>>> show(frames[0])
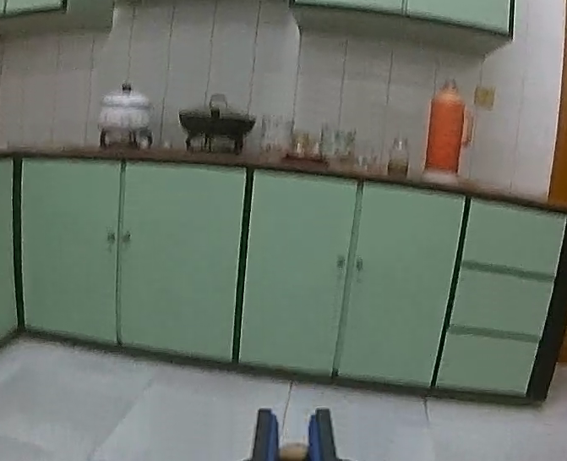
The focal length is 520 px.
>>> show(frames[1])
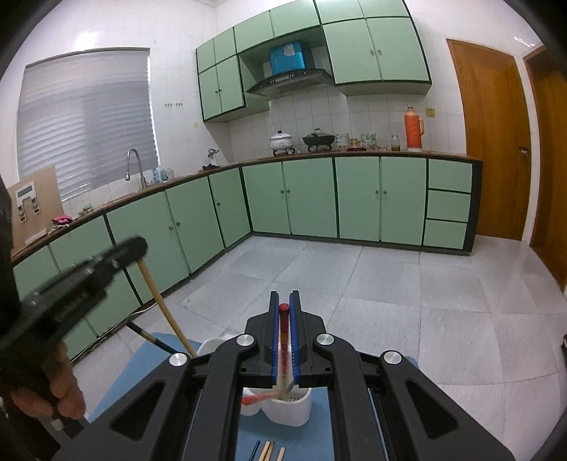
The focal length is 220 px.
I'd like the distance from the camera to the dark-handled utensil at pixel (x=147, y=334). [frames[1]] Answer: 19 cm
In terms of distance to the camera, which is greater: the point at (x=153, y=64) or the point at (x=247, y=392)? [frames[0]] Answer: The point at (x=153, y=64)
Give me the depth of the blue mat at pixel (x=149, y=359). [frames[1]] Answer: 35 cm
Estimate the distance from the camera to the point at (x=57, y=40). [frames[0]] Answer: 229 cm
